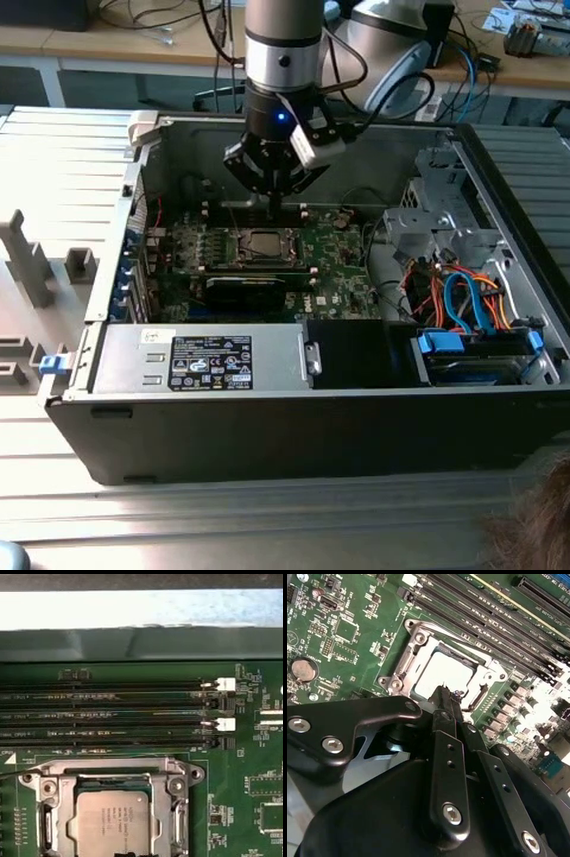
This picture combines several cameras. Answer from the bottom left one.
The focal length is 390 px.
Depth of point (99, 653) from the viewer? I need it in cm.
19.1 cm.
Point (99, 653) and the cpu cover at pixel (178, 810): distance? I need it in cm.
9.4 cm.
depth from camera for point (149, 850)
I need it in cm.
21.5 cm.
